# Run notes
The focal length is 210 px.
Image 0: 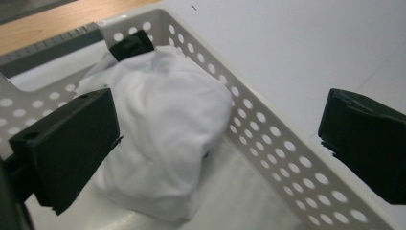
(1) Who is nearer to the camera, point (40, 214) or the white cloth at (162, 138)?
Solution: The white cloth at (162, 138) is closer to the camera.
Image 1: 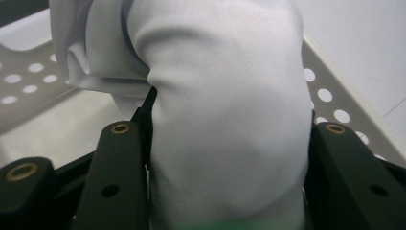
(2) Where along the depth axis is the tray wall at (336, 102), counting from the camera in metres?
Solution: Approximately 0.117 metres.
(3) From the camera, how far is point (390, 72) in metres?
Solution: Somewhere near 0.216 metres.
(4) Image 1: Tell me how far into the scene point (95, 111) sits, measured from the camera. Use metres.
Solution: I'd say 0.171 metres.
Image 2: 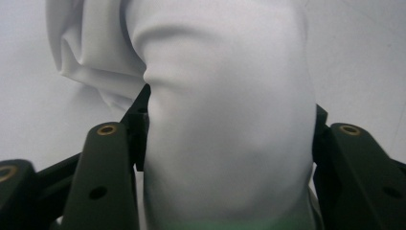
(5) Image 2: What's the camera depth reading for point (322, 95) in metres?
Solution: The depth is 0.134 metres.
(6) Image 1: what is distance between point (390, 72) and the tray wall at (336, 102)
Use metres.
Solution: Approximately 0.161 metres.
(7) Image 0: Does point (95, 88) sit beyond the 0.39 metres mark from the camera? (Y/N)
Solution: N
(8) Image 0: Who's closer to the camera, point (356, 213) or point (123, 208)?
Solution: Point (356, 213) is in front.
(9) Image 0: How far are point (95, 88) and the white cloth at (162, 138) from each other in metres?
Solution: approx 0.080 metres
